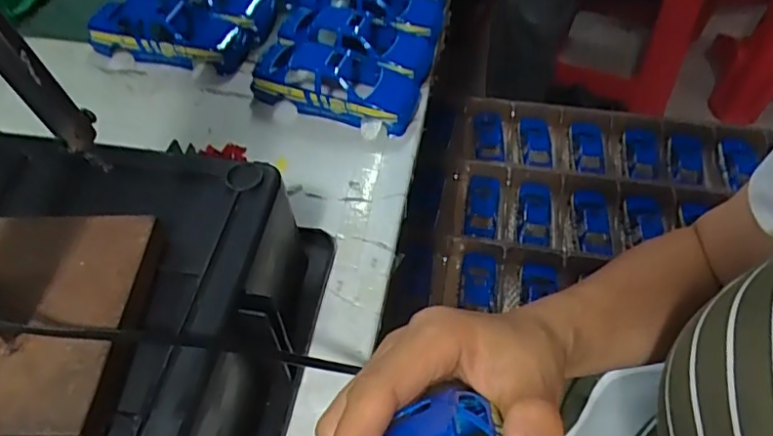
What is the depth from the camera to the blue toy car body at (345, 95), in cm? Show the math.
Opposite edges: (255, 65), (418, 106)
Physical span across the view ≈ 13.4 cm
Span in pixels = √((418 - 255)² + (106 - 65)²) = 168 px
Focal length ≈ 590 px
Distance = focal length × physical span / span in pixels = 590 × 13.4 / 168 = 47.1 cm
